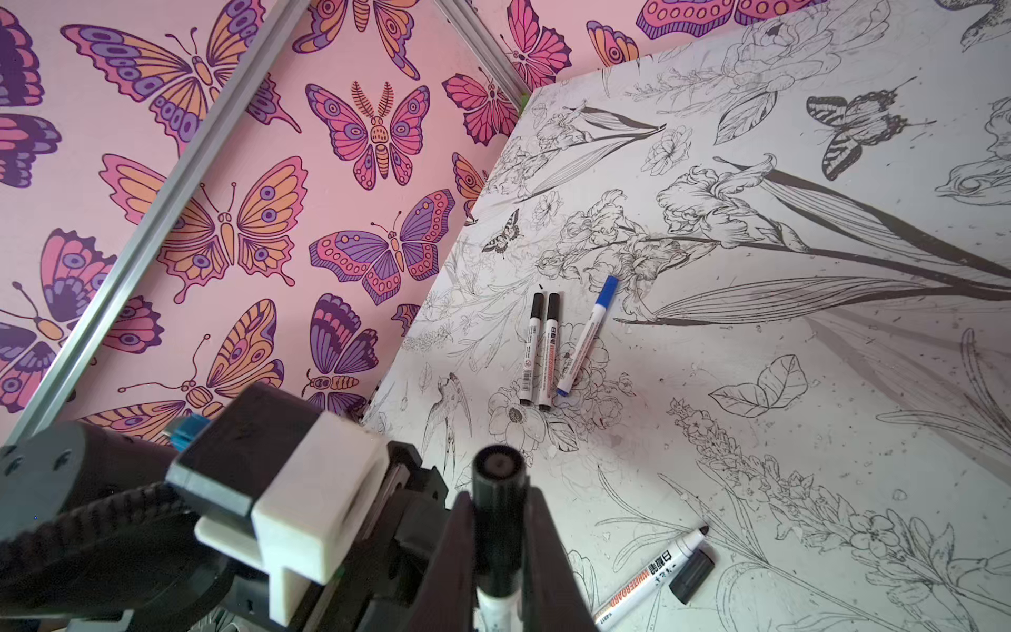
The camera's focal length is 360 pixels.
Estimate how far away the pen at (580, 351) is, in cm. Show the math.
True span ≈ 13.7 cm
Opposite edges: (560, 394), (615, 277)
Span in pixels = √((615 − 560)² + (394 − 277)²) = 129 px
Depth = focal length × true span ÷ span in pixels = 360 × 13.7 ÷ 129 = 38.2 cm
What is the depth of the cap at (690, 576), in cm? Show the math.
True span ≈ 3.6 cm
Opposite edges: (675, 596), (707, 555)
Span in pixels = √((707 − 675)² + (596 − 555)²) = 52 px
Depth = focal length × true span ÷ span in pixels = 360 × 3.6 ÷ 52 = 24.9 cm
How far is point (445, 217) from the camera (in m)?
0.748
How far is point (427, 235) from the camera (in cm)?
73.6
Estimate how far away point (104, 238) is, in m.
0.477
